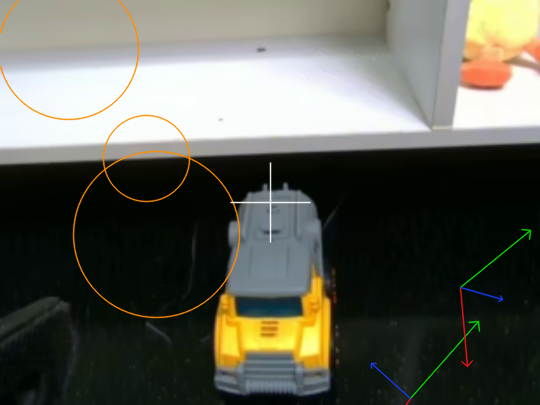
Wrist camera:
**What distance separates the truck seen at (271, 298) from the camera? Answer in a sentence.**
The truck seen at (271, 298) lies at roughly 22.7 centimeters from the camera.

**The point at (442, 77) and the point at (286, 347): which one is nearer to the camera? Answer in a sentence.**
In the depth comparison of the point at (442, 77) and the point at (286, 347), the closer one is the point at (286, 347).

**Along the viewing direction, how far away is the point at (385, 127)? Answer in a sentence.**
From the viewpoint of this photo, the point at (385, 127) is 29.6 centimeters away.

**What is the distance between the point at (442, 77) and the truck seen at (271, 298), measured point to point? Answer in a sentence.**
The 3D distance between the point at (442, 77) and the truck seen at (271, 298) comes to 15.8 centimeters.

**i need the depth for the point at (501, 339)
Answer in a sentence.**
The point at (501, 339) sits 27.2 centimeters from the camera.

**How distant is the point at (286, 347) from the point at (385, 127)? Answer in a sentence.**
In the real scene, the point at (385, 127) and the point at (286, 347) are separated by 14.7 centimeters, point to point.

